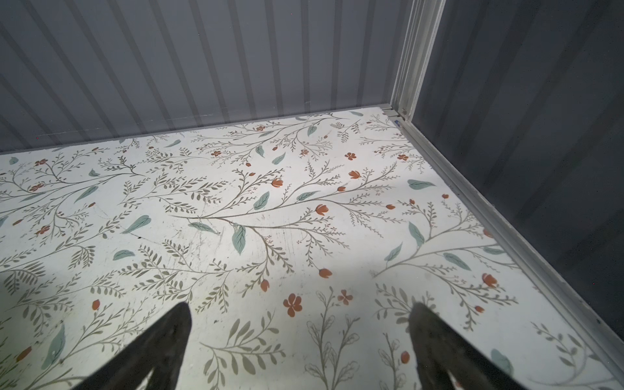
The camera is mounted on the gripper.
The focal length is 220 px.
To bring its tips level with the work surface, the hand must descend 10cm.
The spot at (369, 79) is 3cm above the work surface.
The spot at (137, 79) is 8cm above the work surface.
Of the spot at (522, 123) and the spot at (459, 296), the spot at (522, 123) is higher.
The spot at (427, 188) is 0cm above the work surface.
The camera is 20cm above the work surface.
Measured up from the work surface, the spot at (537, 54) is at 12cm.
